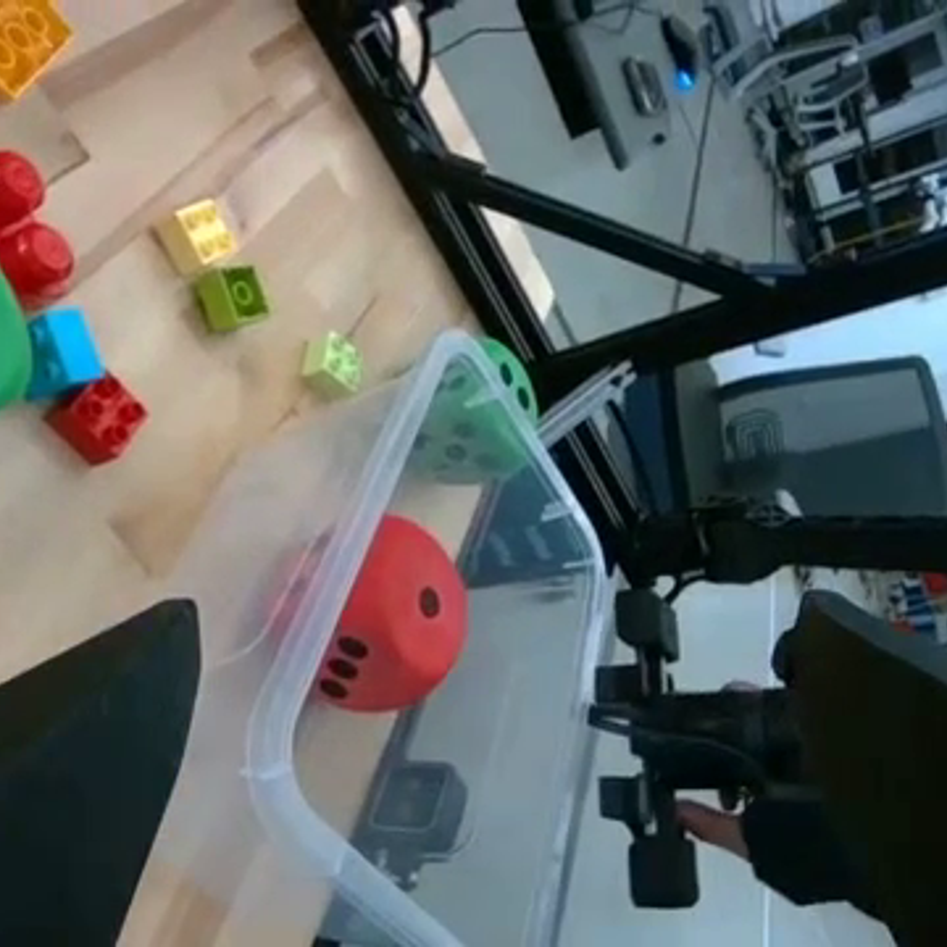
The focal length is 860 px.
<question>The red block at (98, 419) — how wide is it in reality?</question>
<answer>Edge to edge, the red block at (98, 419) spans 3.6 cm.</answer>
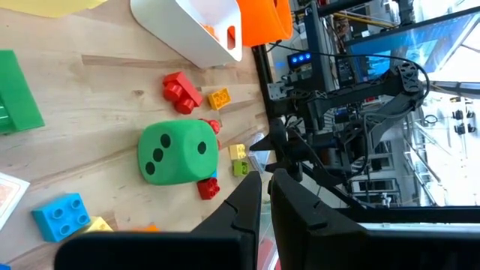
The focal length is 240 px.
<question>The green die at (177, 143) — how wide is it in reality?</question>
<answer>Edge to edge, the green die at (177, 143) spans 10.4 cm.</answer>
